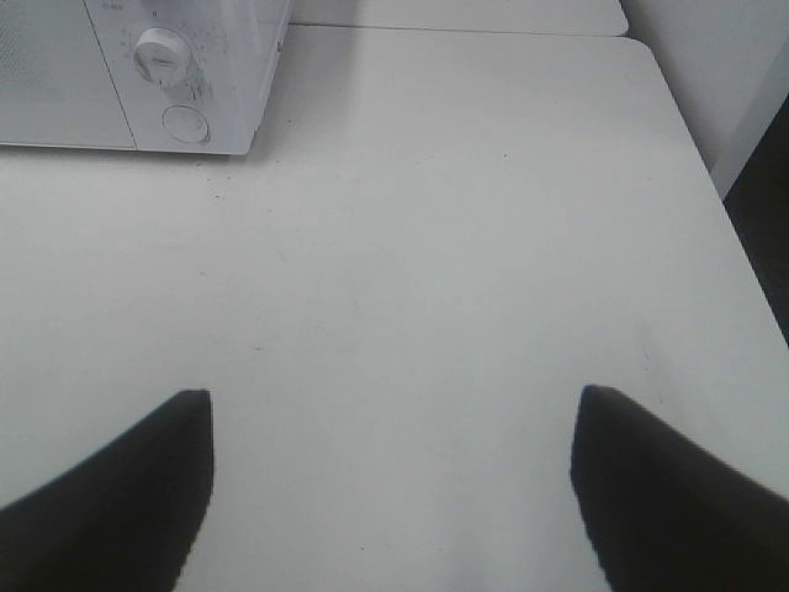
**Question:** Should the hand be moved left or right to match up with the microwave at (116, 74)?
A) left B) right
**Answer:** A

**Question:** how far forward along the tool axis is the microwave at (116, 74) relative to the finger tips
A) 59.4cm B) 38.6cm
**Answer:** B

